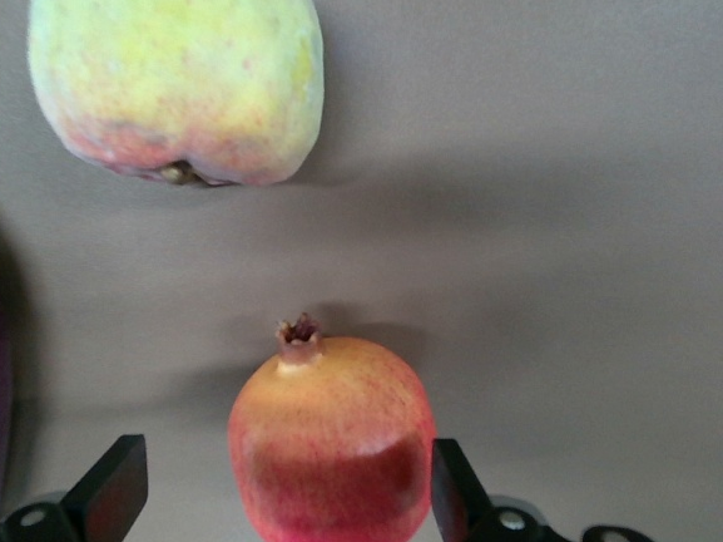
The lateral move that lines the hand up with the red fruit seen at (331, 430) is 1.2 centimeters to the right.
